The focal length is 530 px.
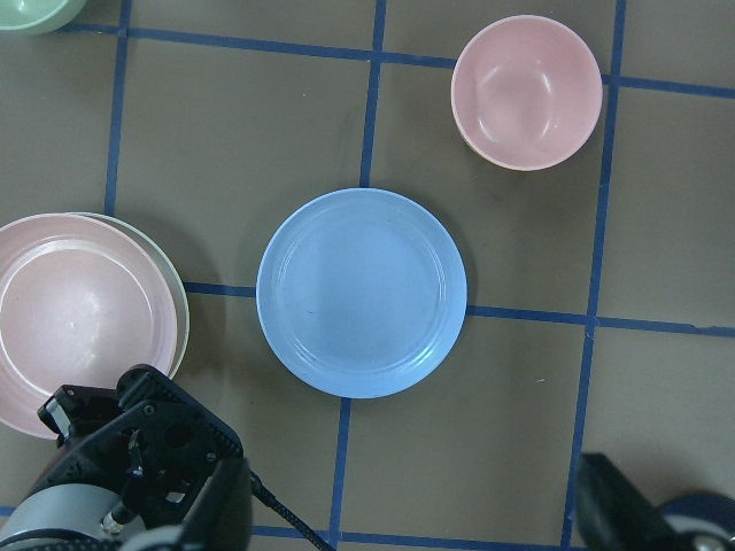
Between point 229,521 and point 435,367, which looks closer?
point 229,521

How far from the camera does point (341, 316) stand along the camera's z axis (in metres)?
0.529

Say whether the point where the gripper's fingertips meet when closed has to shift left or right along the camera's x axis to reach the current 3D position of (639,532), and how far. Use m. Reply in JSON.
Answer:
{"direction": "right", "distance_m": 0.045}

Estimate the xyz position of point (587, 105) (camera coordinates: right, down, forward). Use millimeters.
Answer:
(198, -156, 487)

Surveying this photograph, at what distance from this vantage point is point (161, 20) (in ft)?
1.692

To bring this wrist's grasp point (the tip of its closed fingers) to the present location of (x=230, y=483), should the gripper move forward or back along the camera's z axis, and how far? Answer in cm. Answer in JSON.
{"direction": "back", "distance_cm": 2.9}

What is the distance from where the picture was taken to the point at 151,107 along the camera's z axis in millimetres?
519

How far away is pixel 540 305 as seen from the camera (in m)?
0.540

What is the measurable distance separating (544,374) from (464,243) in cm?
15.7

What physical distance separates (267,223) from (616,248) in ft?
1.152

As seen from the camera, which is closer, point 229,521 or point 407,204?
point 229,521

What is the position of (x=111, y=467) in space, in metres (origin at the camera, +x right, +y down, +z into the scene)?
(-0.144, 0.107, 0.297)

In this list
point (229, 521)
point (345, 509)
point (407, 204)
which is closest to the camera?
point (229, 521)

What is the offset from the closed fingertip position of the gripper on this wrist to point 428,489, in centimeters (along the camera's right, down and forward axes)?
(4.8, 16.0, 38.4)

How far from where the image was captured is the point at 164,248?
524 mm

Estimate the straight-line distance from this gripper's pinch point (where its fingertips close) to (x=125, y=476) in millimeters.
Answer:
210

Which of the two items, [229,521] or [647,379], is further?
[647,379]

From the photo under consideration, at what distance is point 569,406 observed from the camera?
1.788 ft

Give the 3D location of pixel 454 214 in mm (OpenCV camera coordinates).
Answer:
(84, -61, 533)

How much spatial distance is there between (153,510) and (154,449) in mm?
34

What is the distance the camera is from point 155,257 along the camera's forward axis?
505mm

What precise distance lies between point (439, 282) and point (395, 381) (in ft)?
0.348

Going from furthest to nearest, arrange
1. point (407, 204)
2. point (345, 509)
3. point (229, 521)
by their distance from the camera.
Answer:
point (345, 509) → point (407, 204) → point (229, 521)

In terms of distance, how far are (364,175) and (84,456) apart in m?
0.343

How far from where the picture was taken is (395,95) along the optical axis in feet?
1.725

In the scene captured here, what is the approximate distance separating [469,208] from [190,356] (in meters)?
0.314

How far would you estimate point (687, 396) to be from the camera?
0.549 metres
